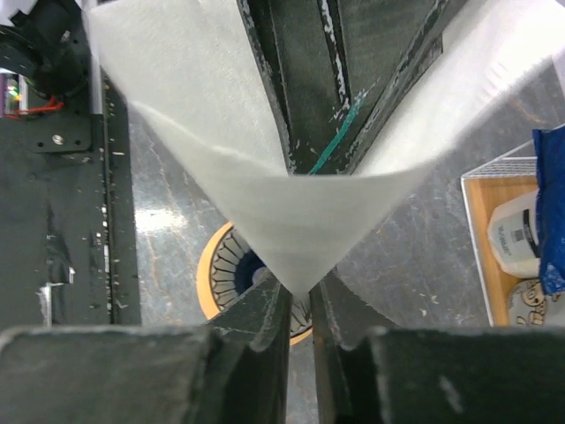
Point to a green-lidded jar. I don't see any green-lidded jar in this image.
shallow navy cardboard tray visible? No
